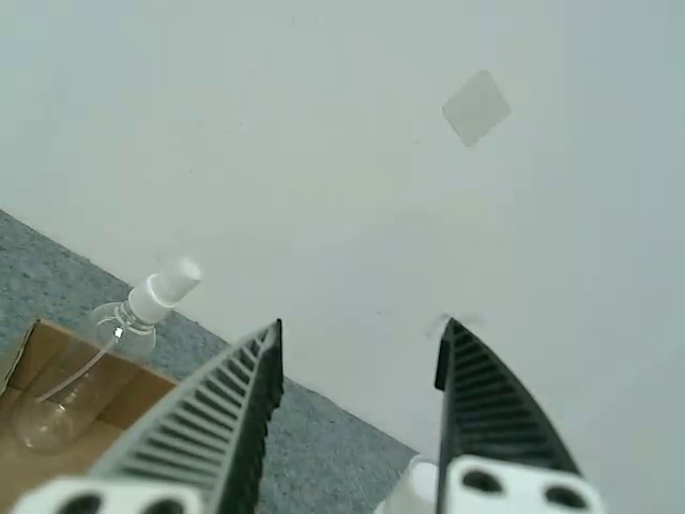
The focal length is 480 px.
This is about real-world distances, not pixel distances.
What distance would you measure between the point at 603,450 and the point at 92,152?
85.3 centimetres

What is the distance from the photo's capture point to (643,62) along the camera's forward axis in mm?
520

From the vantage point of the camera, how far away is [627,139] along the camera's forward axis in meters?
0.561

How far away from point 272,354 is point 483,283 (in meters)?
0.544

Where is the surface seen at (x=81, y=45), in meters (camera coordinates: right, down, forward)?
(-0.221, -0.188, 0.416)

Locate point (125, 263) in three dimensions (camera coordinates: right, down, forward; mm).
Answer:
(-230, -1, 522)

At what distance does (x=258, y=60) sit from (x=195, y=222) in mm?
174

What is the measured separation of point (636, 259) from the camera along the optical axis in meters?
0.644

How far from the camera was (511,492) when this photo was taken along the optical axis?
2.95 inches

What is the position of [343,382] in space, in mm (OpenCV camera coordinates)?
(5, 161, 659)

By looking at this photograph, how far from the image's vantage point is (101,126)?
0.450m

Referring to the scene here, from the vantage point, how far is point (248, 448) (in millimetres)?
92

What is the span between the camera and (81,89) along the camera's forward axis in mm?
432

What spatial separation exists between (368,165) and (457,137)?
0.101m

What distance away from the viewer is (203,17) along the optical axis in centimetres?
42.6

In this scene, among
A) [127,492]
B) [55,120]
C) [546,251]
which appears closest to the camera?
[127,492]

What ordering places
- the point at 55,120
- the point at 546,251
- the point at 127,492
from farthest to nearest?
the point at 546,251 > the point at 55,120 > the point at 127,492

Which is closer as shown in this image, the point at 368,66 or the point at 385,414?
the point at 368,66

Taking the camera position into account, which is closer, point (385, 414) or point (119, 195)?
point (119, 195)

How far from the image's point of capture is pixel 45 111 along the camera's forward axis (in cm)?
43.7

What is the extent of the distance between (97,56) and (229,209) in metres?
0.177

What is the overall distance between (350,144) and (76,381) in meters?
0.332

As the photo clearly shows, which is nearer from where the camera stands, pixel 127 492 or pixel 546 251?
pixel 127 492
